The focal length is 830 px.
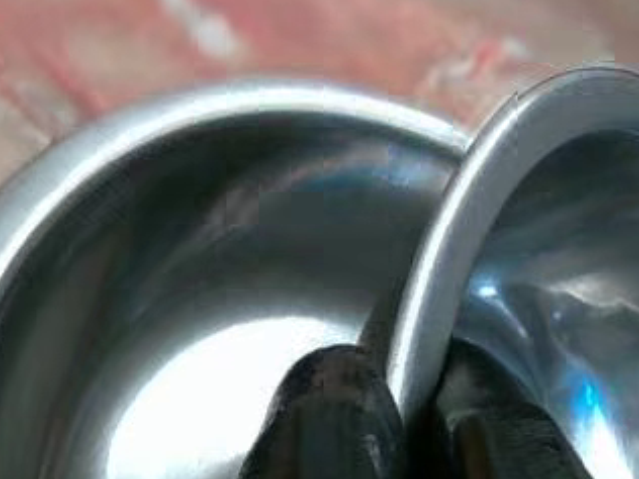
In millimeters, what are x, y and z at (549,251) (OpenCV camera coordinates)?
(42, 2, 151)

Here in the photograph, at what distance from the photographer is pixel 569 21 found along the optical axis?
365mm

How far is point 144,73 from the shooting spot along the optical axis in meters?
0.21

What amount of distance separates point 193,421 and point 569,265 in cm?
7.5

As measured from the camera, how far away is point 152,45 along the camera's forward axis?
219 mm

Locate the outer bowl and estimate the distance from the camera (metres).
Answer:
(63,423), 0.132 metres

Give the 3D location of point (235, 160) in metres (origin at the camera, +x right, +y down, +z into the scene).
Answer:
(-0.015, -0.014, 0.151)

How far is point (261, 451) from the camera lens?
71 mm

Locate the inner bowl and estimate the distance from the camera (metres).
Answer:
(627,385), 0.162 metres

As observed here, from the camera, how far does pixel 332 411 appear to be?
0.07m

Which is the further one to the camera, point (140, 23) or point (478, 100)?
point (478, 100)

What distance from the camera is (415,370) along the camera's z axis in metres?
0.09

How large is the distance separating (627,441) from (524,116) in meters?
0.09

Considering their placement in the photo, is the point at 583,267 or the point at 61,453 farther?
the point at 583,267

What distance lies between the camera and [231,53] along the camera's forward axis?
0.23 m

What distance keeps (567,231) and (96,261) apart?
0.08m

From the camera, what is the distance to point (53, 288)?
13.1cm

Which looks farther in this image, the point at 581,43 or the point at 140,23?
the point at 581,43

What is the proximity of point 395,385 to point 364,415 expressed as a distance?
0.01 metres
